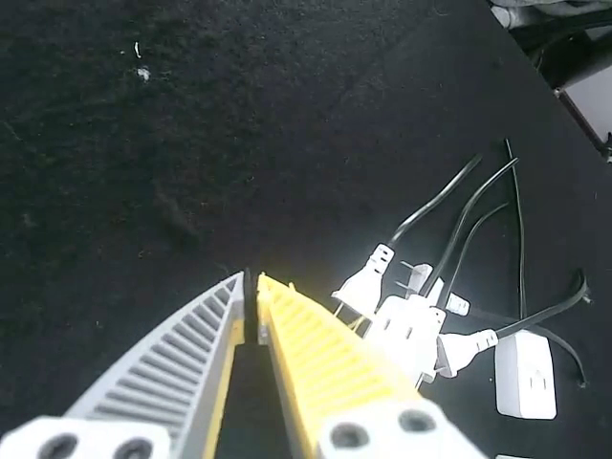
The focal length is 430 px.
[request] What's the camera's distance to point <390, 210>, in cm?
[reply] About 25.1 centimeters
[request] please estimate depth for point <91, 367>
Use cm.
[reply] About 17.1 centimeters
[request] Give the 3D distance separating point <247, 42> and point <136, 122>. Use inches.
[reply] About 3.1 inches
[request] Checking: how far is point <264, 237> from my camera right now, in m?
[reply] About 0.214 meters
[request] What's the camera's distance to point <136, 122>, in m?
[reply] About 0.199 meters
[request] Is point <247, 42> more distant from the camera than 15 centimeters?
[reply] Yes
